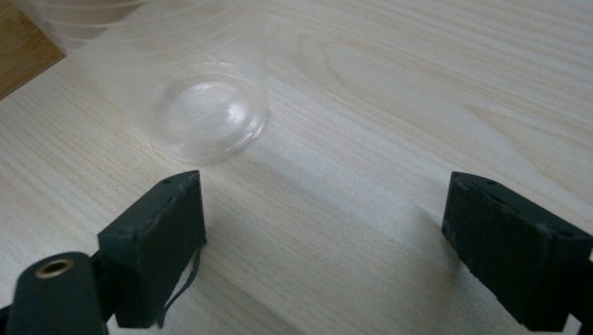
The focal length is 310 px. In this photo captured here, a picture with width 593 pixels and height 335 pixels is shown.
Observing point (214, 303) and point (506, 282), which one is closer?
point (506, 282)

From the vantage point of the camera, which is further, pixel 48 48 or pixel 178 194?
pixel 48 48

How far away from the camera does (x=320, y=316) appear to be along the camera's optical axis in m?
0.089

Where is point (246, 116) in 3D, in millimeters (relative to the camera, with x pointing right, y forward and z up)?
(-18, 113, 19)

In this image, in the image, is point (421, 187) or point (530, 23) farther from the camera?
point (530, 23)

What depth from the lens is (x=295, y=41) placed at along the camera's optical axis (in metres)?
0.148

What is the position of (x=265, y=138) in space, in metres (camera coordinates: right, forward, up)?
(-0.012, 0.120, 0.011)

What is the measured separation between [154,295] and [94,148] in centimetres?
8.2

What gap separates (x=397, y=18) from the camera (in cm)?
15.5

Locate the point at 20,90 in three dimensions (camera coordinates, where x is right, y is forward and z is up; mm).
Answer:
(-123, 134, 34)

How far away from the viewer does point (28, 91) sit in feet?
0.439

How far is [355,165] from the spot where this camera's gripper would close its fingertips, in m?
0.015

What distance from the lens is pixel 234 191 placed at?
0.109m

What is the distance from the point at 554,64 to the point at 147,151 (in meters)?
0.182

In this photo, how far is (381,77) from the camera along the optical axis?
5.32 inches

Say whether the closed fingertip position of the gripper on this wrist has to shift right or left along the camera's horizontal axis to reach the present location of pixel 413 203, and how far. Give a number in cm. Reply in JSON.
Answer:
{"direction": "right", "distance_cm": 3.2}

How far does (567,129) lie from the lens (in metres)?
0.120

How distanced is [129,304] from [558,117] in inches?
6.34

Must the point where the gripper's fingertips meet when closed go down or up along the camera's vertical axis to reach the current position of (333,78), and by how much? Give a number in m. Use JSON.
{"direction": "up", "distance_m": 0.046}

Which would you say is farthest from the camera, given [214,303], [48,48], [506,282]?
[48,48]

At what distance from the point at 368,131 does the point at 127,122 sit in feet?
0.323

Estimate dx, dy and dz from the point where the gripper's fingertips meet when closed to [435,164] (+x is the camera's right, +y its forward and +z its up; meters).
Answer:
(0.043, 0.001, 0.008)

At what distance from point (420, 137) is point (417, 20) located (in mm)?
74

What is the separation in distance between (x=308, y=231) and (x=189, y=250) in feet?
0.129

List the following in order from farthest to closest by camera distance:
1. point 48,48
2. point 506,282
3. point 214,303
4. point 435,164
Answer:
point 48,48
point 435,164
point 214,303
point 506,282

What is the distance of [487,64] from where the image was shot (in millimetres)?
138

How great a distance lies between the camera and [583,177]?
0.110m
